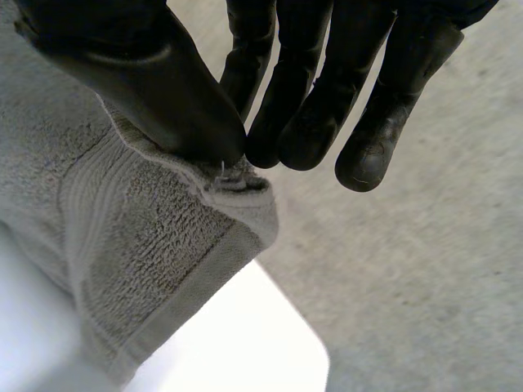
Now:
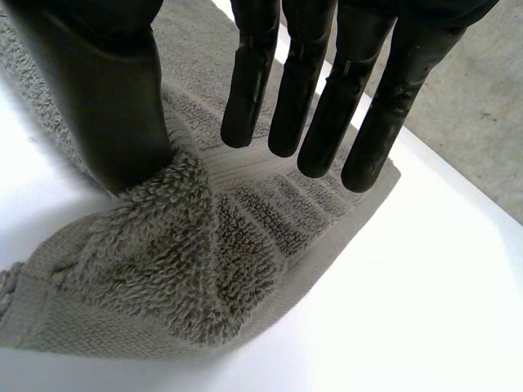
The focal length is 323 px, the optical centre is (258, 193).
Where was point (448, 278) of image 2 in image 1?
out of view
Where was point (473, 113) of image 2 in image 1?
[291, 242]
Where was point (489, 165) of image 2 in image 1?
[301, 287]
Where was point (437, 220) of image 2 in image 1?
[186, 367]
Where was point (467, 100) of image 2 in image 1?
[287, 231]
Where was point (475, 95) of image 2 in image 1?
[293, 229]
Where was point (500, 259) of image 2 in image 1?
out of view
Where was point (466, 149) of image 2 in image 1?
[285, 270]
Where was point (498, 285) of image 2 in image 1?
out of view
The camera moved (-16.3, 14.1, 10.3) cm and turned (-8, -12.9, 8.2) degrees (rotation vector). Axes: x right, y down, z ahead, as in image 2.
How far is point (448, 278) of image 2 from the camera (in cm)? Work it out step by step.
In image 1: out of view, so can't triangulate
Depth by eye ≈ 26.5 cm
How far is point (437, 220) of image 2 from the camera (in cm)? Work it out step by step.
In image 1: (186, 367)
Lens distortion: small
Corrected for the turn = (186, 367) rotated by (8, 12.9, -8.2) degrees = (282, 313)
Parallax in x = 282 - 437 = -155 px
Pixels from centre = 282 - 258 = 24 px
Depth = (focal length × move right - pixels from centre × move ahead) / parallax = (323 × (-16.3) - 24 × 10.3) / (-155) = (-5264.9 - 247.2) / (-155) = -5512.1 / (-155) = 35.6 cm
